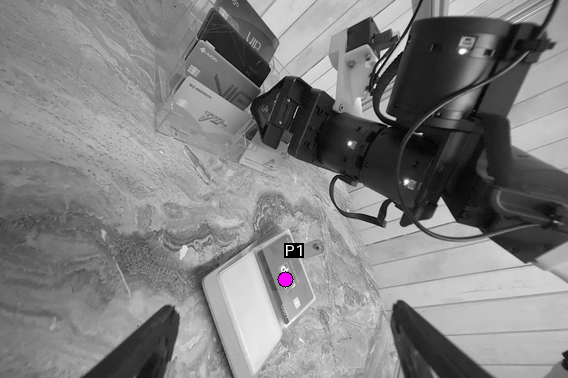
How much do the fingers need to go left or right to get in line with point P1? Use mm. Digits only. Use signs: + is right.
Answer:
+7
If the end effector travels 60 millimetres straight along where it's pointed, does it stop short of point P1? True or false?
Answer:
True.
